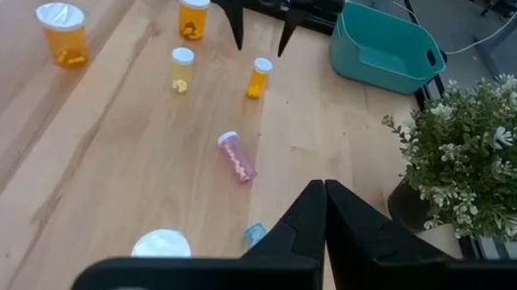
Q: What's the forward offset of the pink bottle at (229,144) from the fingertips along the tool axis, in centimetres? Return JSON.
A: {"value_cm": 27.2}
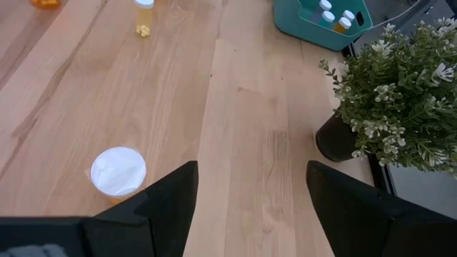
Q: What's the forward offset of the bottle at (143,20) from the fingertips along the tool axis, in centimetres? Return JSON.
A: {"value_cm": 28.4}
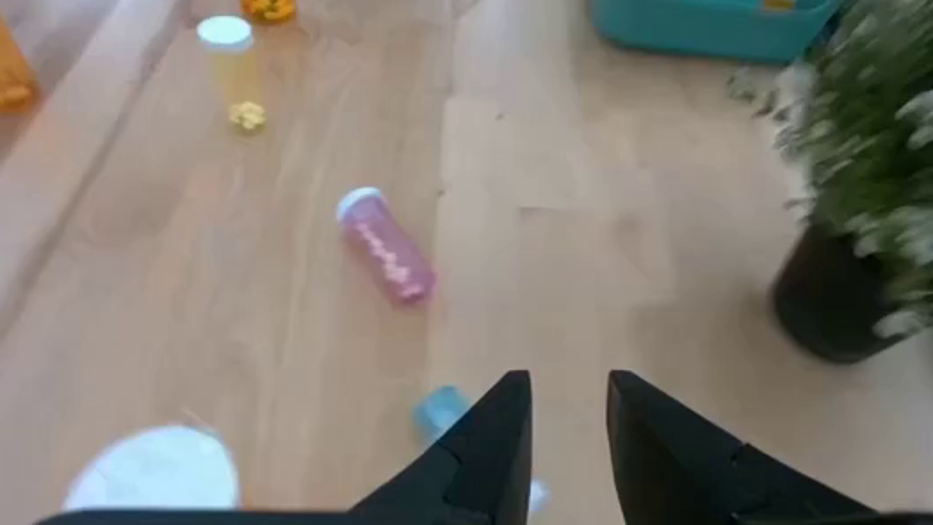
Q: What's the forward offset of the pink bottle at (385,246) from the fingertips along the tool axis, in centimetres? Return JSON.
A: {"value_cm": 19.6}
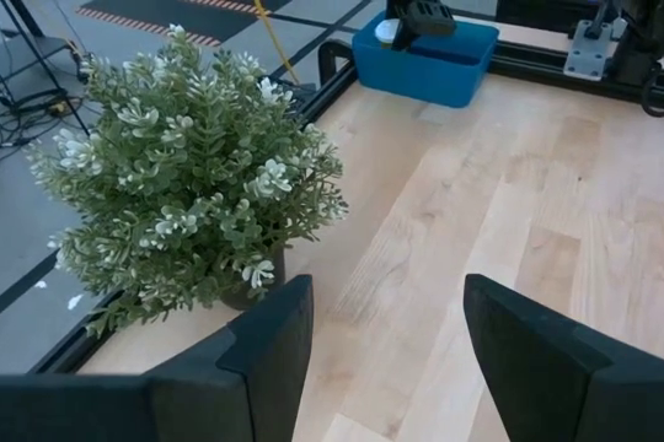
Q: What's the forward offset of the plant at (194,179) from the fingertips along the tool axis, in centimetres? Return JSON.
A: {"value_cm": 12.7}
